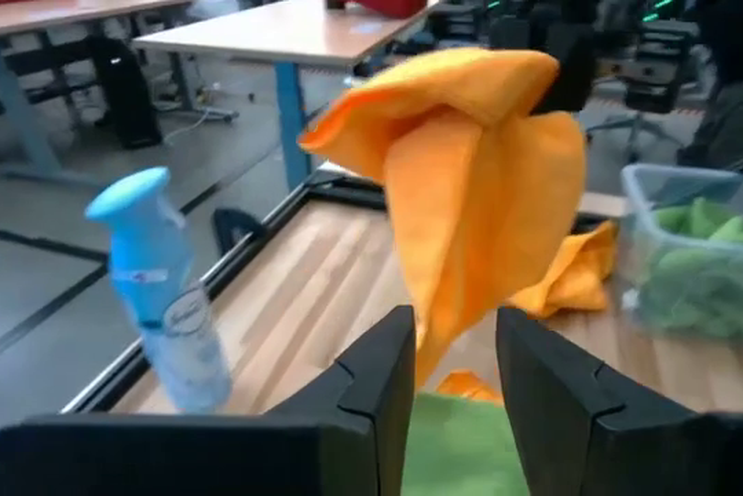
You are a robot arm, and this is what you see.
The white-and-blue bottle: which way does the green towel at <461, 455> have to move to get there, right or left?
left

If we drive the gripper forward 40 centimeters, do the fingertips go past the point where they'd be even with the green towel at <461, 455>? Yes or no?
Yes

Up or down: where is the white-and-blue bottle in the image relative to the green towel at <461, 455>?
up

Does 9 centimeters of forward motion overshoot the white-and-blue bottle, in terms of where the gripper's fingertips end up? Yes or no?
No

